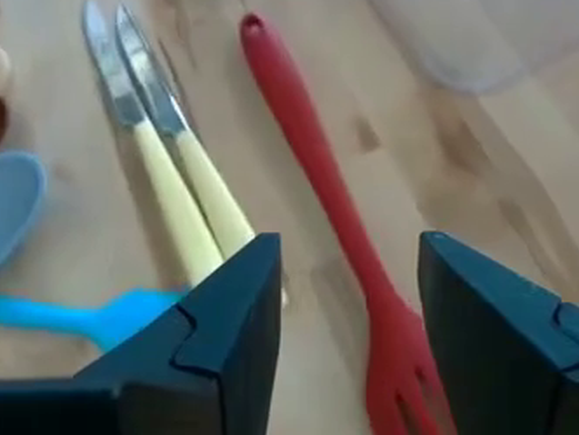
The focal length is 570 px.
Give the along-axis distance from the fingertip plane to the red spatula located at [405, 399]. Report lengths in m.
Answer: ~0.091 m
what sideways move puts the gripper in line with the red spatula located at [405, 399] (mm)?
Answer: 29 mm to the right
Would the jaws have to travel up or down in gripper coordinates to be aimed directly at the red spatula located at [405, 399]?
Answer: down
